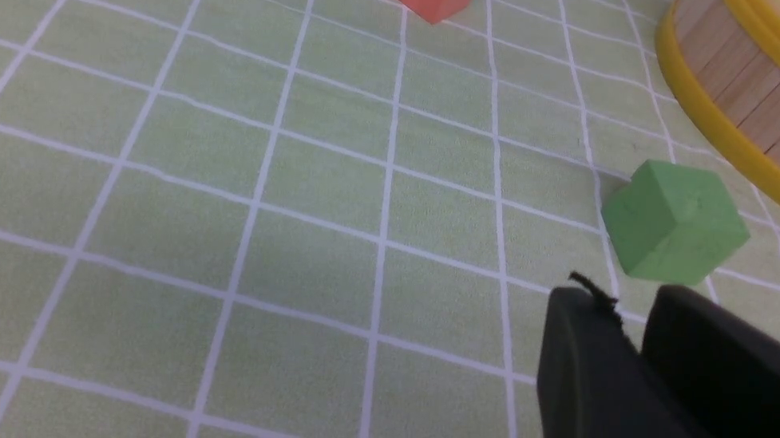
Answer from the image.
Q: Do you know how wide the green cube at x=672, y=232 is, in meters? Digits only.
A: 0.052
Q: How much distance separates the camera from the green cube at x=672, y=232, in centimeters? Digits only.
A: 27.2
